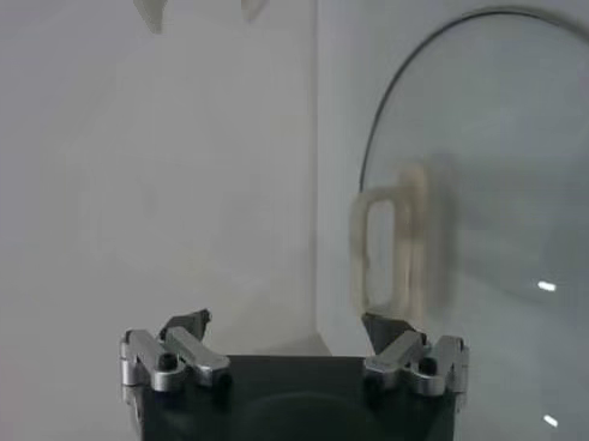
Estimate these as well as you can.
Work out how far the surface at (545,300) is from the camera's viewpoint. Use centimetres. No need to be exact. Roughly 20 cm from the viewpoint.
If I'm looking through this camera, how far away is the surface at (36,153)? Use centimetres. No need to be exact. The depth is 48 cm.
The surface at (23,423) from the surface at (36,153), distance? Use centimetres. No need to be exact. Best guess: 41 cm.
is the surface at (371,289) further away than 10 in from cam yes
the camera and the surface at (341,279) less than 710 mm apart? yes
